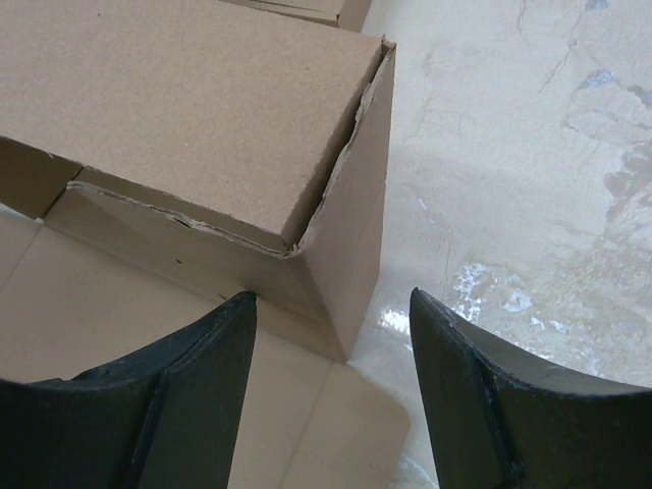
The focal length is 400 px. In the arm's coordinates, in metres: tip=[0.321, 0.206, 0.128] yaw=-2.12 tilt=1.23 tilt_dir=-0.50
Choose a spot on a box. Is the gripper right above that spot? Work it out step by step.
Box: pixel (202, 138)
Spot straight below the gripper: (330, 298)
Error right in the image: about -0.019 m
Error up in the image: about 0.022 m
Image right, in the arm's axes = (cos(yaw), sin(yaw)) = (cos(-2.12), sin(-2.12)) = (-0.522, -0.853)
Image up, in the arm's axes = (-sin(yaw), cos(yaw)) = (0.853, -0.522)
Move = error right * image right + error up * image up = -0.019 * (-0.522, -0.853) + 0.022 * (0.853, -0.522) = (0.029, 0.005) m
New position = tip + move = (0.321, 0.206) + (0.029, 0.005) = (0.350, 0.211) m
Distance to move = sqrt(0.029^2 + 0.005^2) = 0.029 m
Lined up (within 0.02 m)? 0.029 >= 0.02, so no
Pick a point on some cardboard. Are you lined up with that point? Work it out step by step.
Cardboard: pixel (79, 308)
Spot straight below the gripper: (330, 298)
Error right in the image: about -0.196 m
Error up in the image: about 0.024 m (as if seen from straight overhead; perspective puts the point's pixel below the landing spot)
Image right, in the arm's axes = (cos(yaw), sin(yaw)) = (cos(-2.12), sin(-2.12)) = (-0.522, -0.853)
Image up, in the arm's axes = (-sin(yaw), cos(yaw)) = (0.853, -0.522)
Move = error right * image right + error up * image up = -0.196 * (-0.522, -0.853) + 0.024 * (0.853, -0.522) = (0.123, 0.155) m
New position = tip + move = (0.321, 0.206) + (0.123, 0.155) = (0.444, 0.361) m
Distance to move = sqrt(0.123^2 + 0.155^2) = 0.198 m
Lined up (within 0.02 m)? 0.198 >= 0.02, so no
